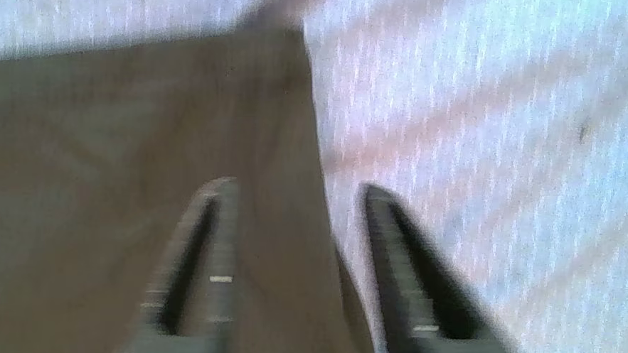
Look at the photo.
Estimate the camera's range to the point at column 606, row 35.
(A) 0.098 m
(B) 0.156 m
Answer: B
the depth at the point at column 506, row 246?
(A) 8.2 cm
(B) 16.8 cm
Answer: B
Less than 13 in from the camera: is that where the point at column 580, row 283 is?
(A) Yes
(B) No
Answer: A
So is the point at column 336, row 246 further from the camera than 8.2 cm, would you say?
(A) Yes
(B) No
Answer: A
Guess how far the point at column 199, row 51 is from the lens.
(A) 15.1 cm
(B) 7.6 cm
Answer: A
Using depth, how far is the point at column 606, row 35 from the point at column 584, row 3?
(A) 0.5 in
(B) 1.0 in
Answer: A
